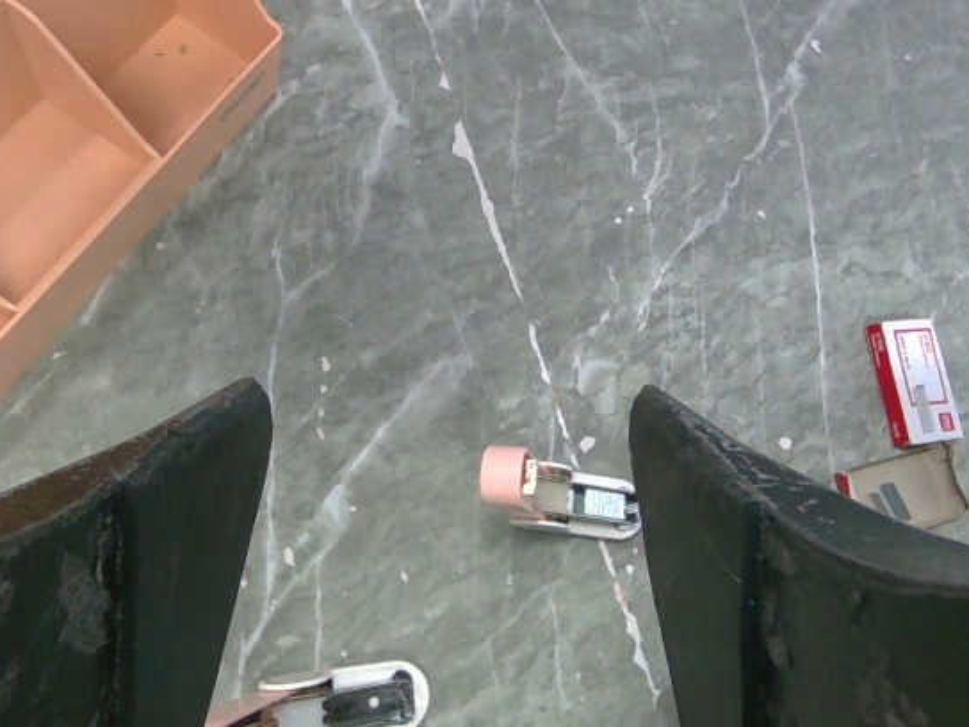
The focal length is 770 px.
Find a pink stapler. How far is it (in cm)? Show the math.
Location: (567, 503)
Edges: (549, 531), (569, 468)
Size in pixels = √((569 - 549)² + (531 - 468)²) = 66 px
True size ≈ 2.8 cm
Depth = focal length · true size / size in pixels = 770 · 2.8 / 66 = 32.7 cm
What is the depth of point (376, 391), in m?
0.348
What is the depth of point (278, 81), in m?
0.373
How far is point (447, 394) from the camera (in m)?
0.357
